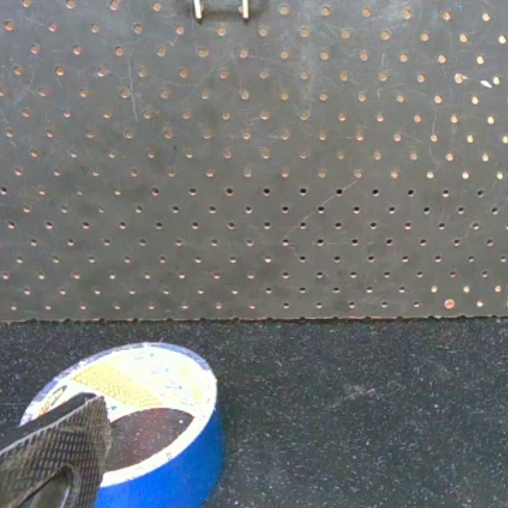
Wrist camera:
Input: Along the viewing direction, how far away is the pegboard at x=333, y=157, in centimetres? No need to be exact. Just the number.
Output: 32
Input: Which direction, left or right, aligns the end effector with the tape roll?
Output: left
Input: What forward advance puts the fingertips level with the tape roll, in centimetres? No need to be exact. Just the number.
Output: 13
